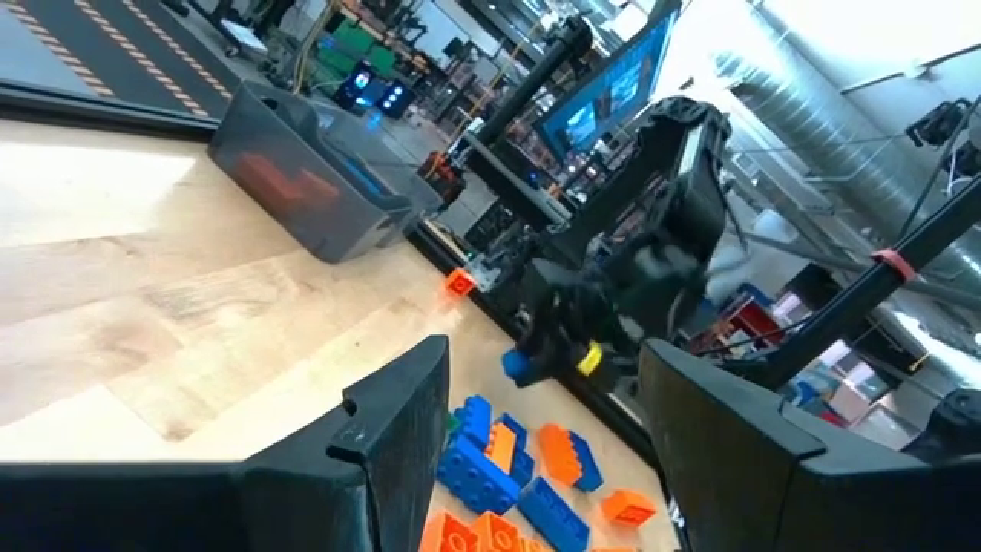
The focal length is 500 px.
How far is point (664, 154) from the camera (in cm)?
69.5
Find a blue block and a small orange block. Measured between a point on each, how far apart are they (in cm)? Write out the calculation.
Blue block: pixel (471, 476), depth: about 36.8 cm
Small orange block: pixel (629, 506), depth: about 53.1 cm
Gap across the image: about 18.9 cm
Depth gap = 53.1 - 36.8 = 16.3 cm
Distance = sqrt(gap across the image^2 + depth gap^2) = sqrt(18.9^2 + 16.3^2) = 25.0 cm
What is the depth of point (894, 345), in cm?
454.9
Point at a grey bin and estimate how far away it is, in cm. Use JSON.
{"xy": [301, 154], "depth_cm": 49.0}
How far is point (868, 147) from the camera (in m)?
4.285
